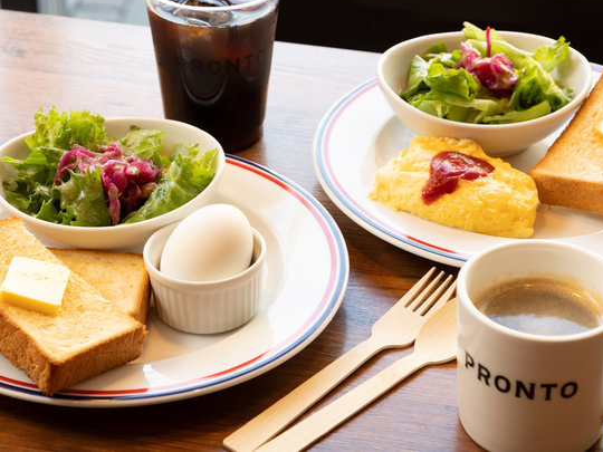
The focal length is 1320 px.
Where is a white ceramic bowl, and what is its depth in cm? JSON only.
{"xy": [479, 132], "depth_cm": 75.3}
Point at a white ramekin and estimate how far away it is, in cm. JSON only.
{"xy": [204, 295], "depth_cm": 63.4}
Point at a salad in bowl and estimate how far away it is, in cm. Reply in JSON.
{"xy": [484, 85], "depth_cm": 78.8}
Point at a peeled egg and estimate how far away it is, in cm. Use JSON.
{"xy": [209, 244], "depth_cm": 63.6}
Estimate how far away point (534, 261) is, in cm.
58.7
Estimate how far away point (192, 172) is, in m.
0.71
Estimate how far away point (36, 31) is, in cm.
92.9
